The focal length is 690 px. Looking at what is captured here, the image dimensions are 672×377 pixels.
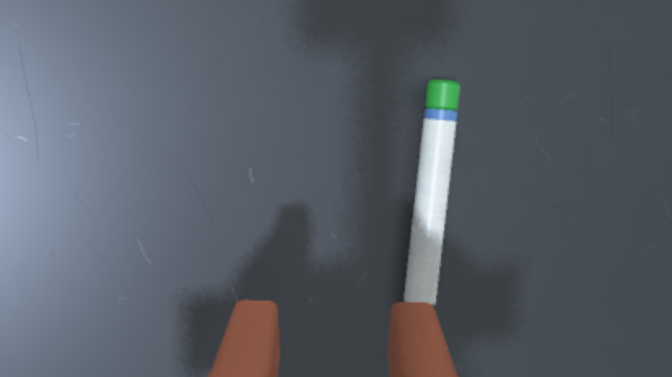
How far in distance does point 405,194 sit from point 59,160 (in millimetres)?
109

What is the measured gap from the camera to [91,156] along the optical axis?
0.199 m

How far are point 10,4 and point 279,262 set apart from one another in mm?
108

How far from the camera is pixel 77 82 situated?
0.639 feet

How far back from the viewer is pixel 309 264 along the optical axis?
22.4cm

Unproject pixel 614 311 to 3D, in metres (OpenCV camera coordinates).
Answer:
(0.106, 0.047, 0.265)

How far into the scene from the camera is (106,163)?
0.657 feet

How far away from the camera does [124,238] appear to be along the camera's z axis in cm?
20.5

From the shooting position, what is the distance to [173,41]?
0.201 metres

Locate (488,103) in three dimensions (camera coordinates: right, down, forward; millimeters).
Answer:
(52, -29, 237)

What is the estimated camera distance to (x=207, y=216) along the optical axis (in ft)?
0.694

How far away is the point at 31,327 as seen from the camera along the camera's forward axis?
0.200m
